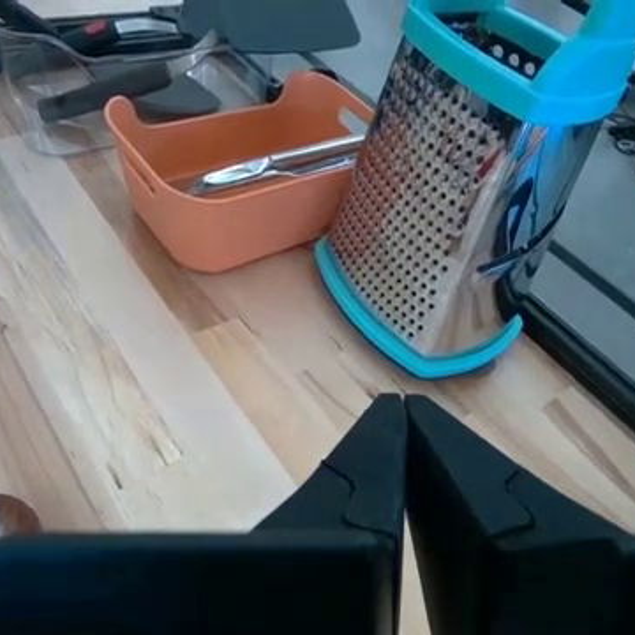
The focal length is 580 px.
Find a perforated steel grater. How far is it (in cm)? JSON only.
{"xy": [500, 96], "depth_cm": 27.6}
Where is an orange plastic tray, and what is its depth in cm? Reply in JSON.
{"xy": [226, 228], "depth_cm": 38.5}
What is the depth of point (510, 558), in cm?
5.3
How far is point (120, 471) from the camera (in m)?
0.315
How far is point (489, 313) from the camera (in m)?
0.381
